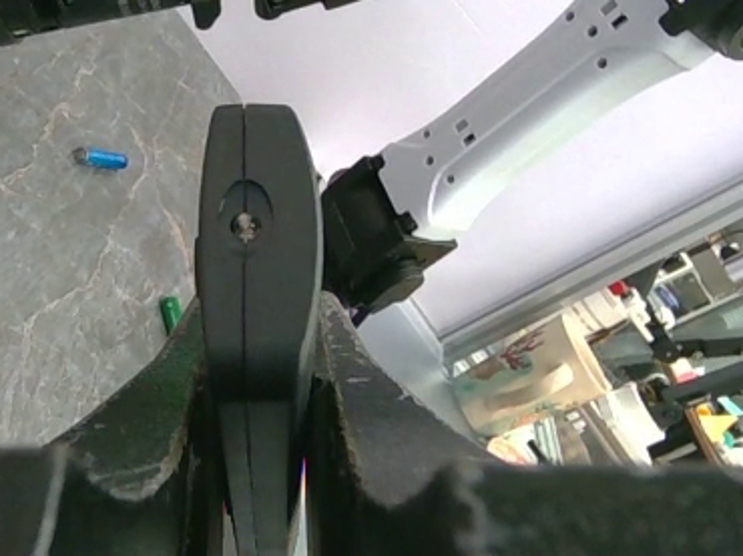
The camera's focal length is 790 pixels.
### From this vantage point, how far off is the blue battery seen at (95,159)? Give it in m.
0.504 meters

